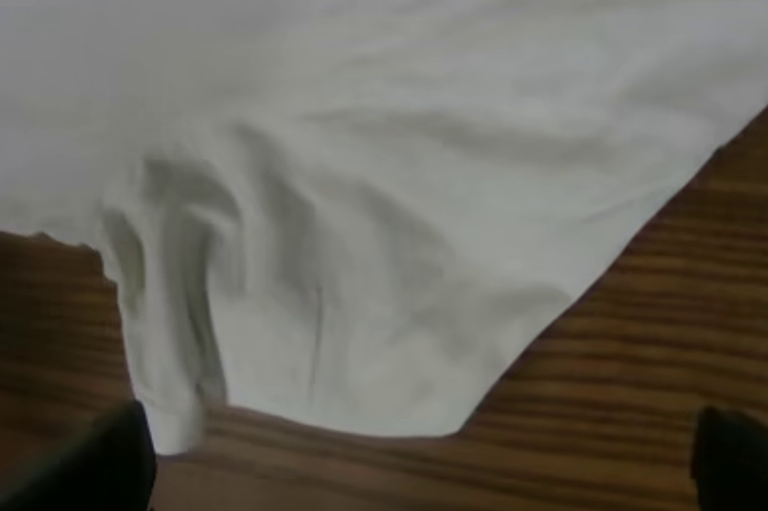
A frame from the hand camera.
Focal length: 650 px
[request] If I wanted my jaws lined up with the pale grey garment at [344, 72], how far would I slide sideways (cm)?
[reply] 2.9 cm to the left
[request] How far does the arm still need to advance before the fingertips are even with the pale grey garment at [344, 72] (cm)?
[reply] 12.1 cm
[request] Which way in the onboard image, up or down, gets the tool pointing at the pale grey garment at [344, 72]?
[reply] up
